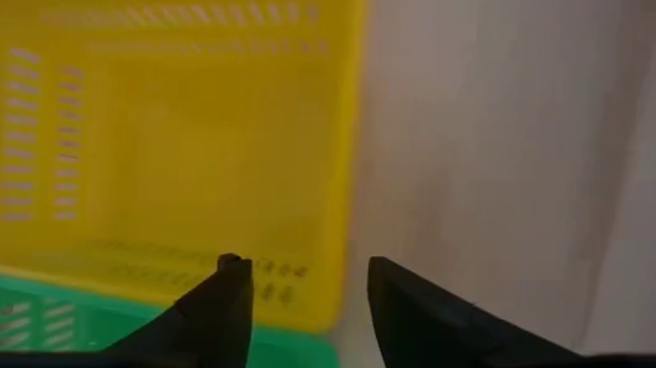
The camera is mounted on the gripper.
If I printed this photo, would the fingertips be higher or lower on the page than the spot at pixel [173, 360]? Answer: higher
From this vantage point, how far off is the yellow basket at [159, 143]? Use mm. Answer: approx. 197 mm
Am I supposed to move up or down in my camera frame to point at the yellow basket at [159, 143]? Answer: up
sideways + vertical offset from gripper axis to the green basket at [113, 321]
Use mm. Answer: 97 mm to the left / 70 mm down
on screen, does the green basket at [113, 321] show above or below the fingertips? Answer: below
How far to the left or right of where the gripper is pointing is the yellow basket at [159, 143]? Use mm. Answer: 70 mm to the left
